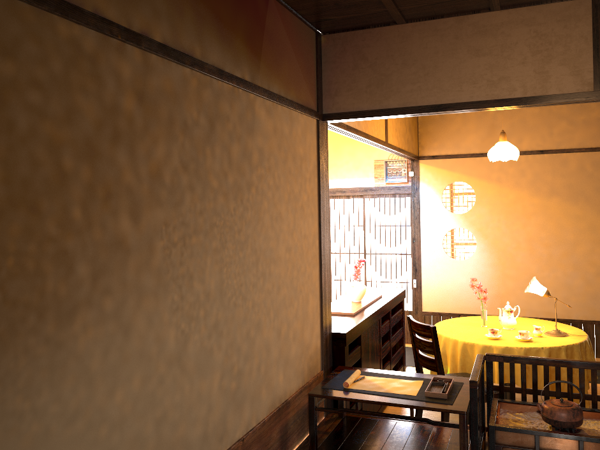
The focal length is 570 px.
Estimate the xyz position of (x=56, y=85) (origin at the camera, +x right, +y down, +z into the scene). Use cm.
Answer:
(-72, -41, 165)

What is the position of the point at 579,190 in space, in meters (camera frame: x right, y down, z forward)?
(3.35, -0.41, 6.81)

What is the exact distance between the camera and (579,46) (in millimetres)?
3275

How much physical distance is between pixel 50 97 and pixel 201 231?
0.93m

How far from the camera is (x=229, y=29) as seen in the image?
8.67ft

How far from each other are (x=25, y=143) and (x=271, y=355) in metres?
1.90

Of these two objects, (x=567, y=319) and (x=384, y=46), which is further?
(x=567, y=319)

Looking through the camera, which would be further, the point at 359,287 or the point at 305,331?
the point at 359,287

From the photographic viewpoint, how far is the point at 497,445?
2898 mm

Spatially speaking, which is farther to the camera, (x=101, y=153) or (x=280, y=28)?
(x=280, y=28)

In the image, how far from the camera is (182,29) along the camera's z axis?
2.27 m

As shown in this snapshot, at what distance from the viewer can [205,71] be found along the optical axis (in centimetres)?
241

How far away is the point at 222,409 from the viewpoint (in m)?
2.58

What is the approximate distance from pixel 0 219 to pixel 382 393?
94.8 inches

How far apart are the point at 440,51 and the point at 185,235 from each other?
85.8 inches

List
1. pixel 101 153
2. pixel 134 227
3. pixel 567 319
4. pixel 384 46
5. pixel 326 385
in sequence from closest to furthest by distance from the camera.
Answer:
pixel 101 153 < pixel 134 227 < pixel 326 385 < pixel 384 46 < pixel 567 319

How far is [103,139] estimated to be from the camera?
1.84 m

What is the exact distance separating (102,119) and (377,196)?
6125 mm

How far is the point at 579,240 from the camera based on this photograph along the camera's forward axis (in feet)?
22.4

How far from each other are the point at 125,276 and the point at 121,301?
85 mm

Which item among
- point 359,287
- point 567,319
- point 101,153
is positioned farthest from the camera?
point 567,319

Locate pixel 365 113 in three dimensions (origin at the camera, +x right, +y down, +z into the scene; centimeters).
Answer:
(44, -75, 374)

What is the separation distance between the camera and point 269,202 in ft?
10.0
